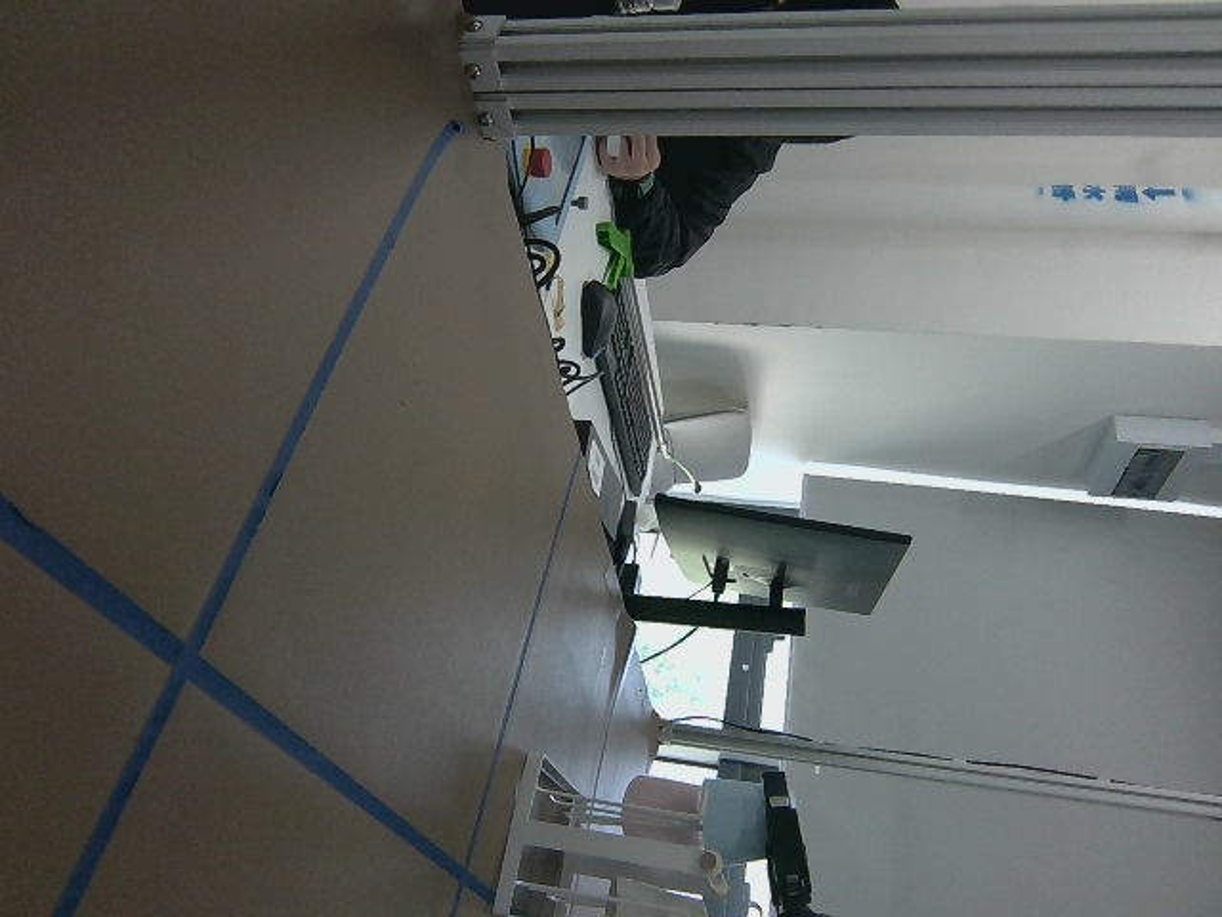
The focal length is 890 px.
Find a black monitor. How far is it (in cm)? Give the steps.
Position in the image: (778, 558)
Opposite edges: (668, 540), (888, 579)
Size in pixels = sqrt((888 - 668)^2 + (579 - 540)^2) = 223 px
Real size ≈ 30.8 cm
Distance from the camera = focal length * real size / size in pixels = 890 * 30.8 / 223 = 122.9 cm
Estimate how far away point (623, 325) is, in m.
1.405
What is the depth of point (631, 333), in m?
1.463
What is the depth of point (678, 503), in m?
1.122
